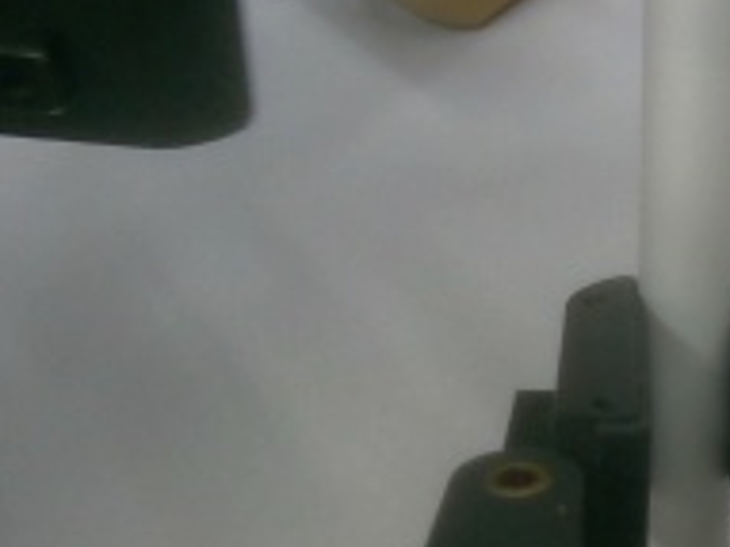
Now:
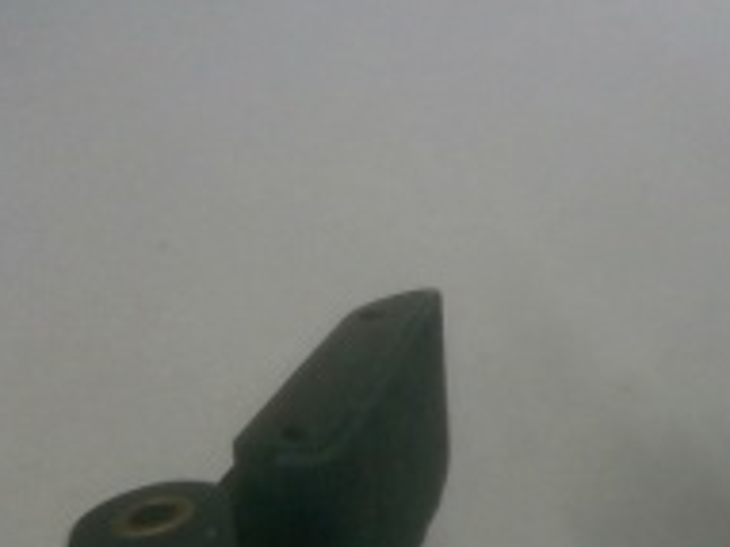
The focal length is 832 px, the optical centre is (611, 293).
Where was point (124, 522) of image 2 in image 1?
on the gripper
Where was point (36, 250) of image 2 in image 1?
[332, 530]
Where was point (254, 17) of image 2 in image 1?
[481, 286]
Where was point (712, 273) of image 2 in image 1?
out of view
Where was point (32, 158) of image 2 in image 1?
[318, 441]
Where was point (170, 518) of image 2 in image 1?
on the gripper
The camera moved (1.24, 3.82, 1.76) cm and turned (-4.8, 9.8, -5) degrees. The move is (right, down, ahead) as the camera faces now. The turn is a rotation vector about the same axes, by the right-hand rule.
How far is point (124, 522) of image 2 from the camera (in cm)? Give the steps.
Same point in image 1: it moves with the camera, so can't triangulate
Depth by eye ≈ 6.5 cm
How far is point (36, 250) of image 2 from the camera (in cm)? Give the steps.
Same point in image 1: (332, 530)
Lens distortion: small
Without the rotation = (332, 530) rotated by (4.8, -9.8, 5) degrees = (152, 439)
Parallax in y = 439 - 250 = 189 px
Pixels from centre = 439 - 293 = 146 px
Depth = (focal length × move down - pixels from centre × move ahead) / parallax = (832 × 3.82 - 146 × 1.76) / 189 = (3178.24 - 256.96) / 189 = 2921.28 / 189 = 15.5 cm
